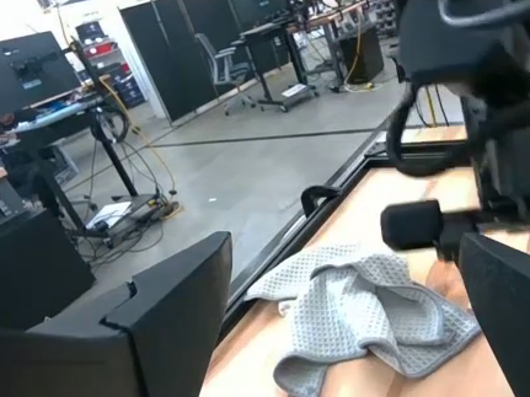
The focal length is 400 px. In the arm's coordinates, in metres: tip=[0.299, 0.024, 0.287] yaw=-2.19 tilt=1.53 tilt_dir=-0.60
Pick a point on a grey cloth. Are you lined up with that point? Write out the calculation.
Grey cloth: at (363, 316)
Going straight down, the gripper lands: below the picture
Gap right in the picture: about -0.017 m
Gap up in the picture: about 0.321 m
Picture right, in the arm's axes = (cos(yaw), sin(yaw)) = (cos(-2.19), sin(-2.19)) = (-0.580, -0.814)
Picture up, in the arm's axes = (-sin(yaw), cos(yaw)) = (0.814, -0.580)
Move = gap right * picture right + gap up * picture up = -0.017 * (-0.580, -0.814) + 0.321 * (0.814, -0.580) = (0.271, -0.172) m
Target = tip + move = (0.299, 0.024) + (0.271, -0.172) = (0.570, -0.148) m
Distance to move = sqrt(0.271^2 + (-0.172)^2) = 0.321 m
Lined up (within 0.02 m)? 0.321 >= 0.02, so no
